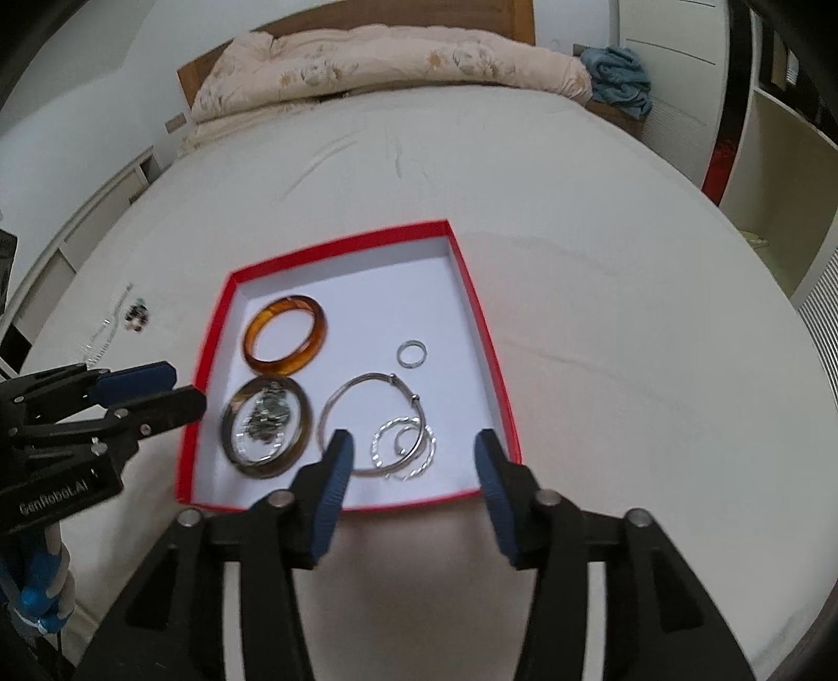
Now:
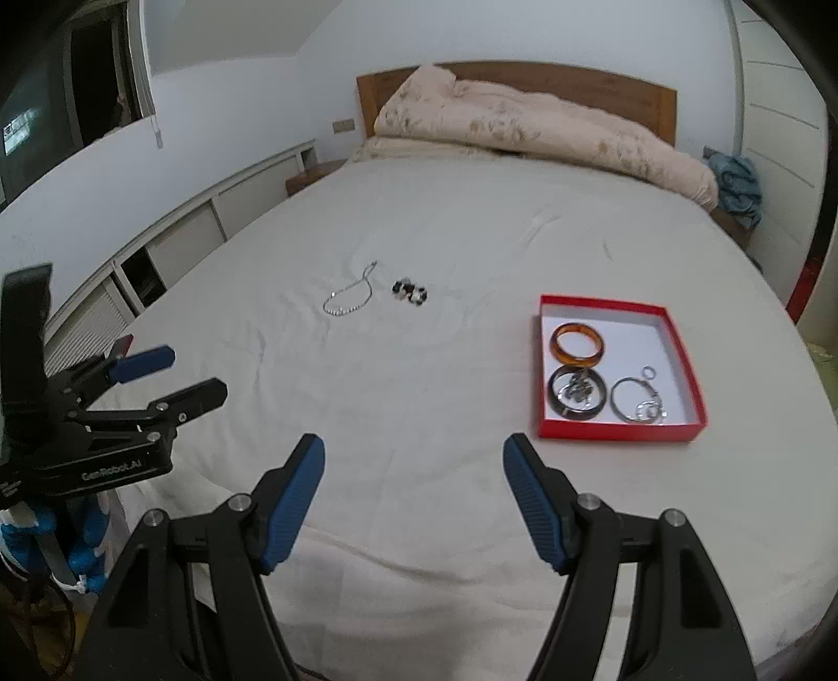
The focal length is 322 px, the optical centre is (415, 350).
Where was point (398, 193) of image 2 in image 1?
[191, 182]
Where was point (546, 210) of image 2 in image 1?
[336, 143]
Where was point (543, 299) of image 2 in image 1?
[239, 276]
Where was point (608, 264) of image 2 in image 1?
[393, 182]
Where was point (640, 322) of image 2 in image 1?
[414, 257]
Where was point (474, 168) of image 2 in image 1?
[283, 124]
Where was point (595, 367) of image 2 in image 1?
[301, 371]
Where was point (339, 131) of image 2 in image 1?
[173, 129]
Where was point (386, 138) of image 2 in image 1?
[205, 123]
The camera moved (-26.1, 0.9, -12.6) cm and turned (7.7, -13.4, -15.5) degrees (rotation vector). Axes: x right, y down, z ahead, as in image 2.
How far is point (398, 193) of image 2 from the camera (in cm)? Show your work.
Match in image 1: (191, 182)
Lens distortion: too large to triangulate
Estimated depth ≈ 94.0 cm
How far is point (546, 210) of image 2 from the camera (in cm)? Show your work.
Match in image 1: (336, 143)
Lens distortion: too large to triangulate
Estimated depth ≈ 73.5 cm
